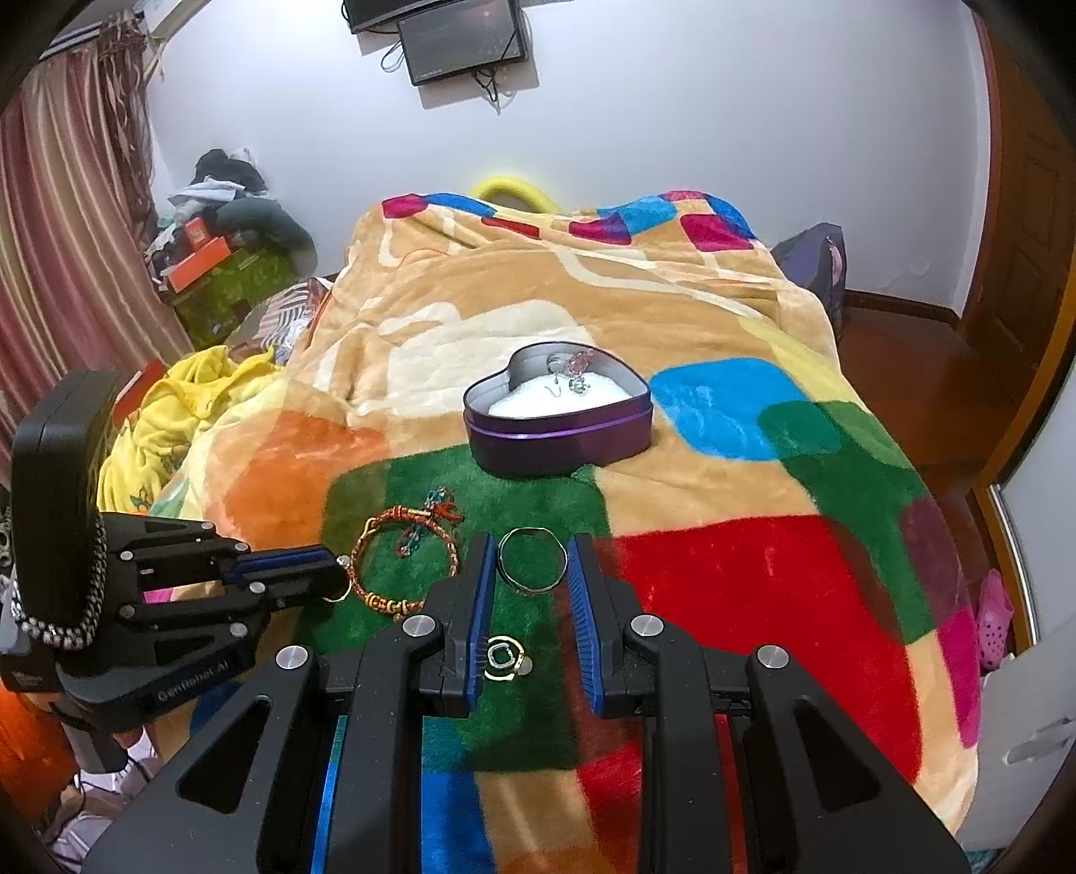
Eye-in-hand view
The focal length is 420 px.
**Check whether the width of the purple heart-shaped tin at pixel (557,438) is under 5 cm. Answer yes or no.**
No

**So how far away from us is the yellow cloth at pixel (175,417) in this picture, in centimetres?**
51.9 cm

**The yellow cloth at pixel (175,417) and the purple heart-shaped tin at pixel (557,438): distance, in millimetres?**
684 mm

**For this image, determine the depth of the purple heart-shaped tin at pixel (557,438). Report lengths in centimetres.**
20.2 cm

